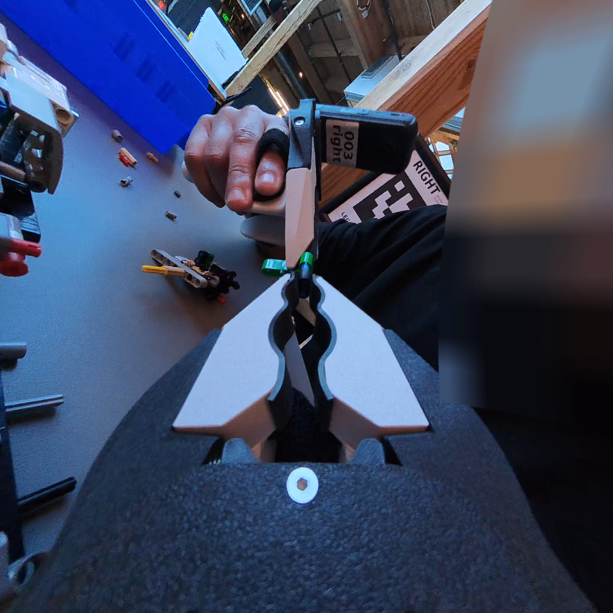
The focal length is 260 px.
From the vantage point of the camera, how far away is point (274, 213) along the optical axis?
166 mm

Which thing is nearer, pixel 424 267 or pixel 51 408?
pixel 51 408

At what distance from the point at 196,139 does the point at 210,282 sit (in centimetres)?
11.1

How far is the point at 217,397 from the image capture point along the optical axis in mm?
71

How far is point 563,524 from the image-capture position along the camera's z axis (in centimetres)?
19.3

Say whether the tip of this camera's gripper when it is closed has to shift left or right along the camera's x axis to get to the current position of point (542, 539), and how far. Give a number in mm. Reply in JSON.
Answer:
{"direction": "right", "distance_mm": 42}

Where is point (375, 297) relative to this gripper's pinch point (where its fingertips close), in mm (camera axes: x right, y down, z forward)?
(103, 0, 232)

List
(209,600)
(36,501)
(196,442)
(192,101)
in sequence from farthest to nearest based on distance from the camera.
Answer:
(192,101) → (36,501) → (196,442) → (209,600)

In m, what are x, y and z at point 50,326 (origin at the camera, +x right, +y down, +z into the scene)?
(-0.119, 0.009, 0.120)

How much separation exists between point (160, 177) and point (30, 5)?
6.66 inches

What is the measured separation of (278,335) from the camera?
9.7cm

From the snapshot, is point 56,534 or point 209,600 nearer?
point 209,600

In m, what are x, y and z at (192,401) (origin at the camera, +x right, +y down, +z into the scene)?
(-0.031, 0.026, 0.070)

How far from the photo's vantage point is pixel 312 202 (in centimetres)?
16.4

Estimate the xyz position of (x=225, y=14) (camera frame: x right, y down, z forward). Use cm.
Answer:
(-156.6, -565.6, 497.7)

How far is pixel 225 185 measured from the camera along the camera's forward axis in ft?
0.691

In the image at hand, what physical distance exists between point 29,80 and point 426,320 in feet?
1.206

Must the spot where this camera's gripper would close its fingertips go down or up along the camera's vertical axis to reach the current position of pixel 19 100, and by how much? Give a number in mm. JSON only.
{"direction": "up", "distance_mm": 64}

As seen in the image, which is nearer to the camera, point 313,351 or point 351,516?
point 351,516

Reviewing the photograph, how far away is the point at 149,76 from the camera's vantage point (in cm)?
29.4

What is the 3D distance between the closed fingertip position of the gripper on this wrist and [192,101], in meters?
0.321

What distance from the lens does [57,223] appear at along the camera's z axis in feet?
0.511

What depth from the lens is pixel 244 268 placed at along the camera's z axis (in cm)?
34.6

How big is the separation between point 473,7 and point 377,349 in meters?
1.089

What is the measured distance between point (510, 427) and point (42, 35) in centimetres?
59.6

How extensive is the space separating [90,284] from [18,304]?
36mm

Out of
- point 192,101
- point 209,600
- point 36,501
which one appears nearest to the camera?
point 209,600
